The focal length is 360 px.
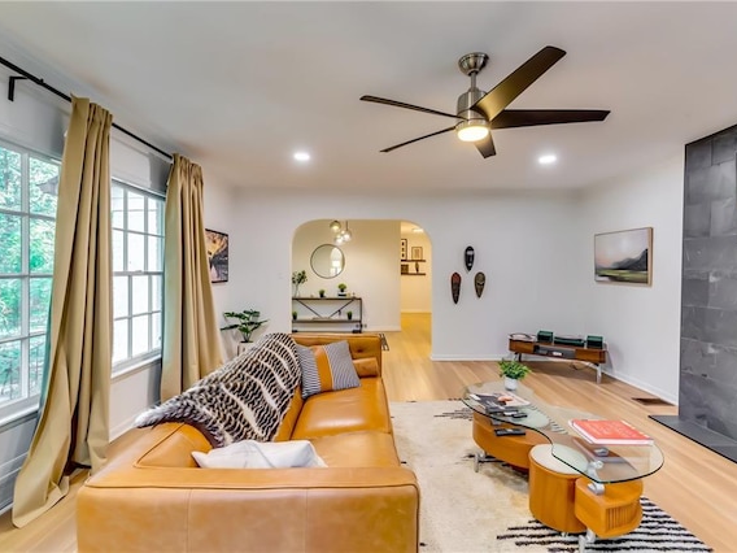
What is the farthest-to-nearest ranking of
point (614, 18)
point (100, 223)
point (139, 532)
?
1. point (100, 223)
2. point (614, 18)
3. point (139, 532)

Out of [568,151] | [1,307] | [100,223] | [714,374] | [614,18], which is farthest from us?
[568,151]

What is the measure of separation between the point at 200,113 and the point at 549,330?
17.5ft

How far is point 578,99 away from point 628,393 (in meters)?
3.32

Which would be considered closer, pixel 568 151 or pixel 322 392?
pixel 322 392

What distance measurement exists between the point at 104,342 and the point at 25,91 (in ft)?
5.21

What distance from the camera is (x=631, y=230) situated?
4409mm

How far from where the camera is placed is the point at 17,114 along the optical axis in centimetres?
212

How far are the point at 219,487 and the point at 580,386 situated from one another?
14.9ft

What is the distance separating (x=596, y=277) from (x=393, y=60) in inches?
176

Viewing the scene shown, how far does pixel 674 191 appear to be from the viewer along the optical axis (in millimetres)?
3815

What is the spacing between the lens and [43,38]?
195 cm

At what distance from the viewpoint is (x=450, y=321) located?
5566 millimetres

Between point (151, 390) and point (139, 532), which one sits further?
point (151, 390)

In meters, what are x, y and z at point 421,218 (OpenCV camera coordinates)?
(0.80, -0.88, 5.52)

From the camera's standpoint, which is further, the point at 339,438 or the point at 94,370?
the point at 94,370

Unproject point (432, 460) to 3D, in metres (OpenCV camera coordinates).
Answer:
(0.47, 1.33, 2.64)

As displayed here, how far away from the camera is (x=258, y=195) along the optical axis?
212 inches

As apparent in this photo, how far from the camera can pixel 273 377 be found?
7.67 feet

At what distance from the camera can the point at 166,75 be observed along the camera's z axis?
2288 millimetres

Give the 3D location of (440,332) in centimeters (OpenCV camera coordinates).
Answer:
(110, 86, 555)

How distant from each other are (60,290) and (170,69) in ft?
4.89

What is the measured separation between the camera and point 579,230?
5460 mm
